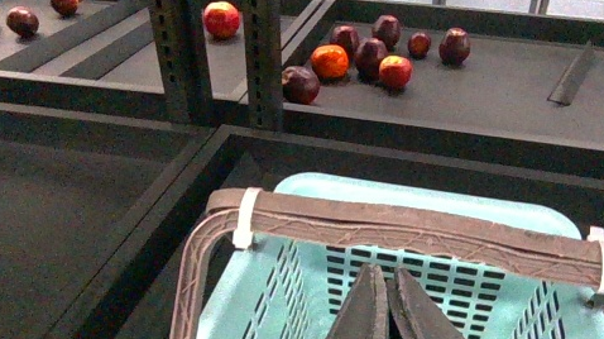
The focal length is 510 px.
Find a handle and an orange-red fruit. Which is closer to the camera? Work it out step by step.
Handle: at (314, 220), depth ≈ 29.1 cm
Orange-red fruit: at (394, 68), depth ≈ 110.2 cm
Depths: 29.1 < 110.2
Closer to the camera: handle
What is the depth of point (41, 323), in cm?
50.6
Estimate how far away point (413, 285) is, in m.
0.088
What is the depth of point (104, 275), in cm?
56.2
